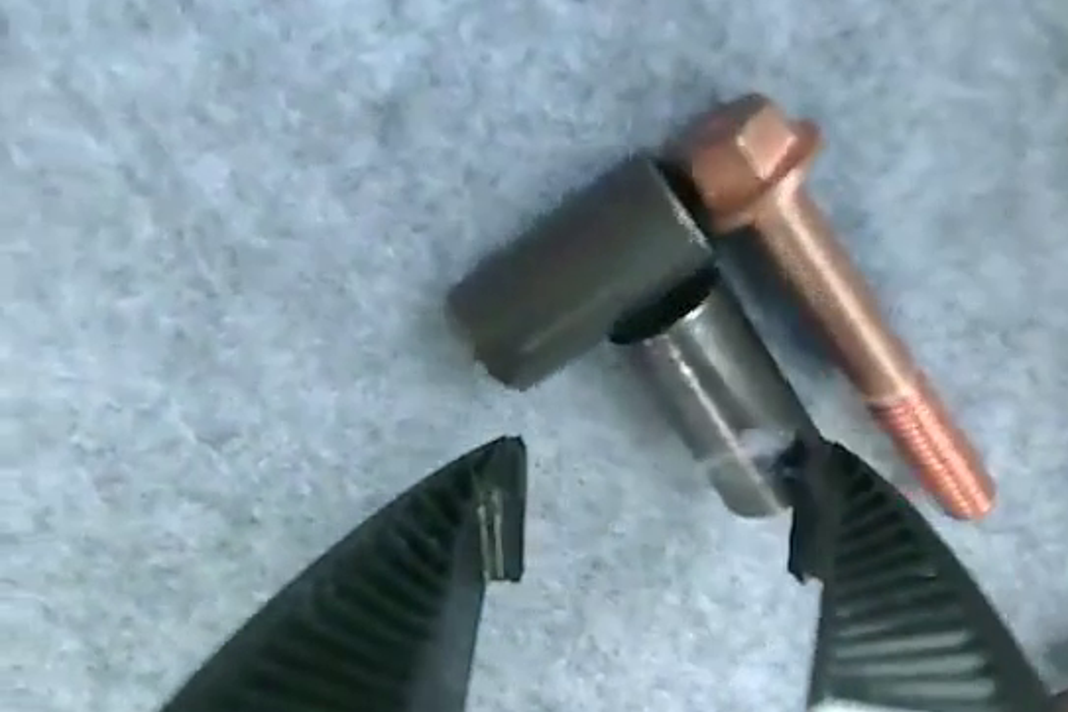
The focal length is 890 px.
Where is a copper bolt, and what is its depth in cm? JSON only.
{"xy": [744, 154], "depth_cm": 11.4}
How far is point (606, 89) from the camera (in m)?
0.124
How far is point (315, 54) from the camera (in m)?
0.123
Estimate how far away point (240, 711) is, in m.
0.079
